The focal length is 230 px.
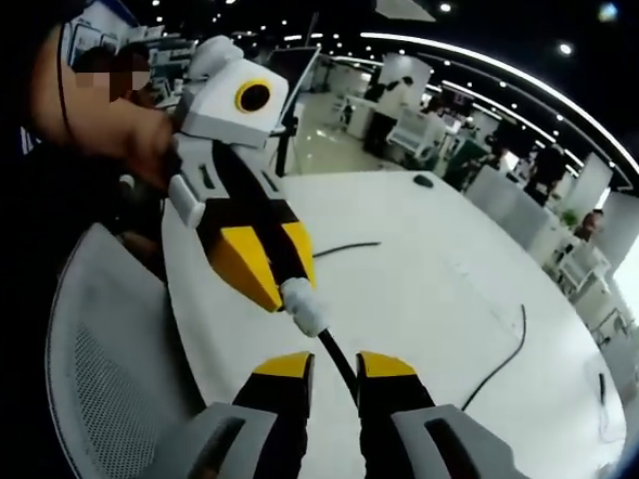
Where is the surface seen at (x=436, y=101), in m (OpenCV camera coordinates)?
(1.786, -2.148, 2.733)

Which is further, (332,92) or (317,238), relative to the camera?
(332,92)

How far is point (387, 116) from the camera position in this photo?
294.1cm

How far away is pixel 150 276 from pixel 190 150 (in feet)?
0.855

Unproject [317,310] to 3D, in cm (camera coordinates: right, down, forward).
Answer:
(-0.1, 3.6, 11.2)

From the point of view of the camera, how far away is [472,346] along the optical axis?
33.9 centimetres

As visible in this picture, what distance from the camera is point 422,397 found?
0.059 m

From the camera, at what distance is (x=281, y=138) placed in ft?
2.297

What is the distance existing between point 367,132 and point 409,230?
3431 mm

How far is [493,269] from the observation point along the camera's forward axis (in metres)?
0.556

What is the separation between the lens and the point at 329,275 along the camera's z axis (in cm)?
41.0

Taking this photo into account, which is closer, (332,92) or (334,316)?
(334,316)

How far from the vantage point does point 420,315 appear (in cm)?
37.9

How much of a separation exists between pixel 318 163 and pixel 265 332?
2.675 meters

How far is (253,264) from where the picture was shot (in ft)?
0.387

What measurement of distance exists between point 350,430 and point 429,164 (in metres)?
3.260

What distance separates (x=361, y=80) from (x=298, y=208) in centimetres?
568.4

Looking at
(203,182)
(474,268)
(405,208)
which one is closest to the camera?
(203,182)

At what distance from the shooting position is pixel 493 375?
0.289 meters

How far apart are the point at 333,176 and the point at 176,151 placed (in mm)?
634

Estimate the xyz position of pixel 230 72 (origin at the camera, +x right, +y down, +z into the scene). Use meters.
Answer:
(-0.063, -0.116, 0.119)

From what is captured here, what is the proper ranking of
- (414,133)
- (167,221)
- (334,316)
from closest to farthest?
(334,316)
(167,221)
(414,133)

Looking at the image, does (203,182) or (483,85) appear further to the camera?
(483,85)
